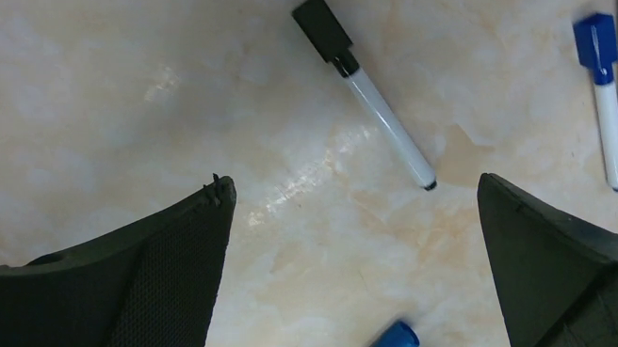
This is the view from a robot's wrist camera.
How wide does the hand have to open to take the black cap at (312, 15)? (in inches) The real width of the black cap at (312, 15) is roughly 0.5 inches.
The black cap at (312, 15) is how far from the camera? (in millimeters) In this image, the depth of the black cap at (312, 15) is roughly 150 millimeters.
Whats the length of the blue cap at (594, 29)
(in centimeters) End to end, the blue cap at (594, 29) spans about 3.4 centimeters.
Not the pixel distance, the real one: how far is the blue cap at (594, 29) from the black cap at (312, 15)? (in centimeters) The real-world distance between the blue cap at (594, 29) and the black cap at (312, 15) is approximately 12.7 centimeters.
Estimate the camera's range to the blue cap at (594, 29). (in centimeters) From the lens, the blue cap at (594, 29) is about 18.1 centimeters away.
